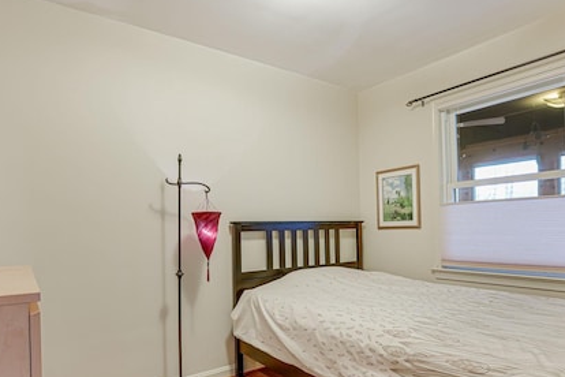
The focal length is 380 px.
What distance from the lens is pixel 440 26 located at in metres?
2.84

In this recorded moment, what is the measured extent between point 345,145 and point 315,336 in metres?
2.28

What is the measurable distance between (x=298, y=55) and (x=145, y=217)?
179cm

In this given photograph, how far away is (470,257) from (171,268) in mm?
2323

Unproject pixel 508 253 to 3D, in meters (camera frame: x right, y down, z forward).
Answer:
(1.65, 0.49, 2.81)

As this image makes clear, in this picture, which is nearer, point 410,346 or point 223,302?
point 410,346

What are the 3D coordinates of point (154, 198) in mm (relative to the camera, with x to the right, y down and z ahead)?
(-907, 82, 2615)

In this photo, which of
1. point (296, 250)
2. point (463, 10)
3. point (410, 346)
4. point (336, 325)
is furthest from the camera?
point (296, 250)

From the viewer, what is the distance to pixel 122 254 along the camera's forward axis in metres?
2.43

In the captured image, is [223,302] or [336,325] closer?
[336,325]

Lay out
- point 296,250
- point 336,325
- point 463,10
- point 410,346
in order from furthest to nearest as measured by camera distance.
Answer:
point 296,250 → point 463,10 → point 336,325 → point 410,346

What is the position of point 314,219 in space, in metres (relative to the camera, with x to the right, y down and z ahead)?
(0.29, 0.31, 3.53)

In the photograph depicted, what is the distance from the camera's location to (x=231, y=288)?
9.54 ft

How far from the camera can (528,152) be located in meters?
2.88

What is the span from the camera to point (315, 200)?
3578 mm

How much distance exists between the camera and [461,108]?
330 cm

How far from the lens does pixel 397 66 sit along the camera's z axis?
3498mm

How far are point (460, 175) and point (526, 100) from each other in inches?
27.3

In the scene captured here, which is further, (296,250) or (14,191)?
(296,250)

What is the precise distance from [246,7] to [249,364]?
261 cm

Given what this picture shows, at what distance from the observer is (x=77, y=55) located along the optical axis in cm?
243

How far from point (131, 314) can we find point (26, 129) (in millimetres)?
1317

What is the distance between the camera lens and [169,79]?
2.79m
